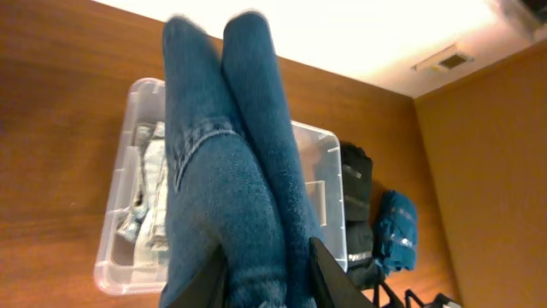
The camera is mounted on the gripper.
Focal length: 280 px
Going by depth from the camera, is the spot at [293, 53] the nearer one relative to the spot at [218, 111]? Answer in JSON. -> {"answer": false}
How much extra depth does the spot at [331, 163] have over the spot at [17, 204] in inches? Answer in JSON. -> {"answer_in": 7.7}
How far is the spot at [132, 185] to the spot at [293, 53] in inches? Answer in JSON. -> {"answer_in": 20.8}
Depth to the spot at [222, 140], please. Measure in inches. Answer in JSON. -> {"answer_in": 4.2}
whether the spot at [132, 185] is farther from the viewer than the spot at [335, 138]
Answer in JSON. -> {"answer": false}
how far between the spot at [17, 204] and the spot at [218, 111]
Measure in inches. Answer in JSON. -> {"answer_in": 17.0}
